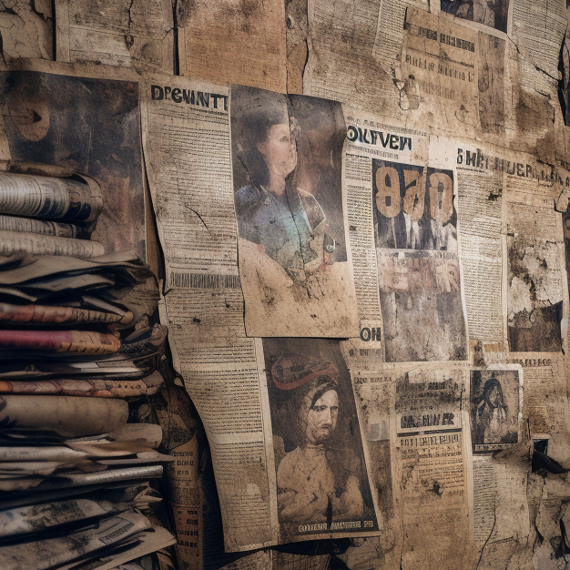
- d(the sepia toned paper near (290,216), the torn newspaper page near (229,345)) (centimeters): 17.4
- the torn newspaper page near (229,345) distance to camera (centimeters): 98.5
- more distant: the point at (41,320) or the point at (369,320): point at (369,320)
- closest to lens, the point at (557,431) or the sepia toned paper near (290,216): sepia toned paper near (290,216)
- the point at (477,93) distance from lens (centimeters): 121.7
- the point at (557,431) → the point at (477,93) length (centimeters): 51.0
- spatial distance the point at (41,320) to the point at (369,320) (centimeters): 48.4
